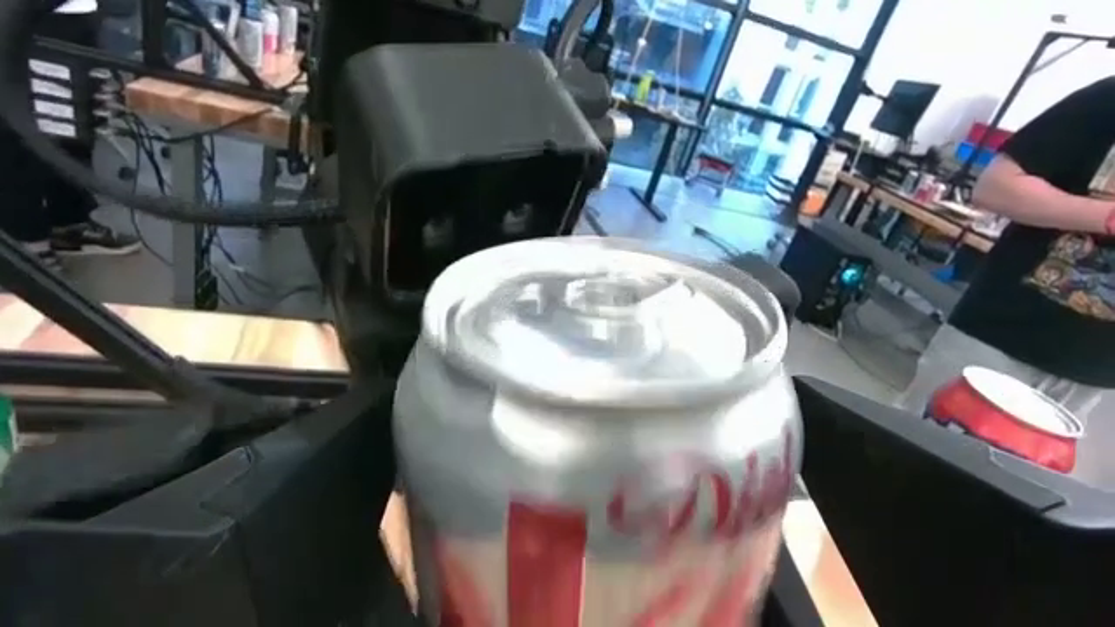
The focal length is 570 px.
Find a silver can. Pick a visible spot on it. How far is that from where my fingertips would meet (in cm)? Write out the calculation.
Where the fingertips would meet: pixel (609, 405), depth ≈ 10.9 cm
Silver can: pixel (598, 420), depth ≈ 6.7 cm
Forward = object depth - fingertip depth = 6.7 - 10.9 = -4.2 cm
Right of the fingertips ≈ -0.5 cm
Down from the fingertips ≈ -0.5 cm
Distance = sqrt(forward^2 + right^2 + down^2) = sqrt((-4.2)^2 + (-0.5)^2 + (-0.5)^2) = 4.3 cm
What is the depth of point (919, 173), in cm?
311.5
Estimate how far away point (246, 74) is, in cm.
136.4
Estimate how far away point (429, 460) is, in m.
0.073
